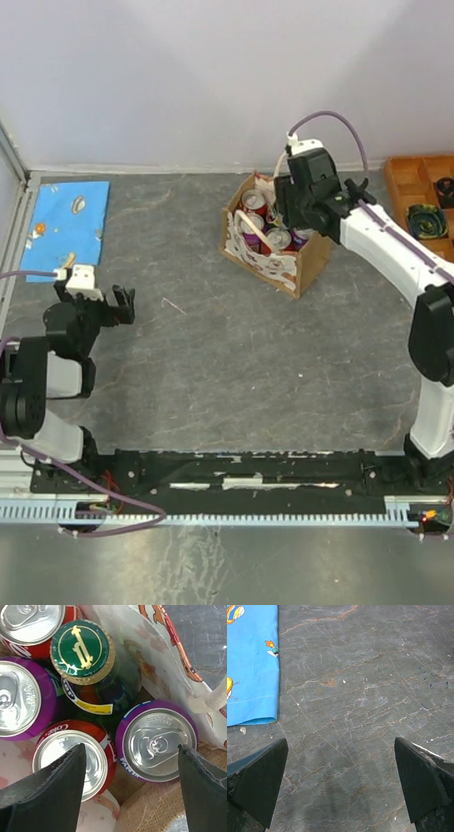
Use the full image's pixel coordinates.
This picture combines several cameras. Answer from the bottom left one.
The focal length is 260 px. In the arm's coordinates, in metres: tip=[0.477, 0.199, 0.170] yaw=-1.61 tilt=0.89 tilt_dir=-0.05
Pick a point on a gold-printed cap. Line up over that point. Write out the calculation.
Gold-printed cap: at (81, 650)
Where the gripper would land: (130, 747)
Offset right in the image: about -0.022 m
Offset up in the image: about 0.048 m
Image right, in the arm's axes = (cos(yaw), sin(yaw)) = (cos(-1.61), sin(-1.61)) = (-0.039, -0.999)
Image up, in the arm's axes = (-sin(yaw), cos(yaw)) = (0.999, -0.039)
Move = offset right * image right + offset up * image up = -0.022 * (-0.039, -0.999) + 0.048 * (0.999, -0.039) = (0.049, 0.020) m
Goal = tip + move = (0.477, 0.199) + (0.049, 0.020) = (0.526, 0.219) m
Distance to move = sqrt(0.049^2 + 0.020^2) = 0.053 m
Already lined up (within 0.02 m)? 0.053 >= 0.02, so no
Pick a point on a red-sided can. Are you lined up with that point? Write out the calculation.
Red-sided can: at (96, 764)
Where the gripper would land: (130, 747)
Offset right in the image: about -0.024 m
Offset up in the image: about -0.011 m
Image right, in the arm's axes = (cos(yaw), sin(yaw)) = (cos(-1.61), sin(-1.61)) = (-0.039, -0.999)
Image up, in the arm's axes = (-sin(yaw), cos(yaw)) = (0.999, -0.039)
Move = offset right * image right + offset up * image up = -0.024 * (-0.039, -0.999) + (-0.011) * (0.999, -0.039) = (-0.010, 0.024) m
Goal = tip + move = (0.477, 0.199) + (-0.010, 0.024) = (0.467, 0.223) m
Distance to move = sqrt((-0.010)^2 + 0.024^2) = 0.026 m
Lined up (within 0.02 m)? 0.026 >= 0.02, so no
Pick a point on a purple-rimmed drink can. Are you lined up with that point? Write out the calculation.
Purple-rimmed drink can: at (154, 742)
Where the gripper would land: (130, 747)
Offset right in the image: about 0.017 m
Offset up in the image: about 0.005 m
Image right, in the arm's axes = (cos(yaw), sin(yaw)) = (cos(-1.61), sin(-1.61)) = (-0.039, -0.999)
Image up, in the arm's axes = (-sin(yaw), cos(yaw)) = (0.999, -0.039)
Move = offset right * image right + offset up * image up = 0.017 * (-0.039, -0.999) + 0.005 * (0.999, -0.039) = (0.004, -0.017) m
Goal = tip + move = (0.477, 0.199) + (0.004, -0.017) = (0.481, 0.182) m
Distance to move = sqrt(0.004^2 + (-0.017)^2) = 0.017 m
Lined up (within 0.02 m)? 0.017 < 0.02, so yes
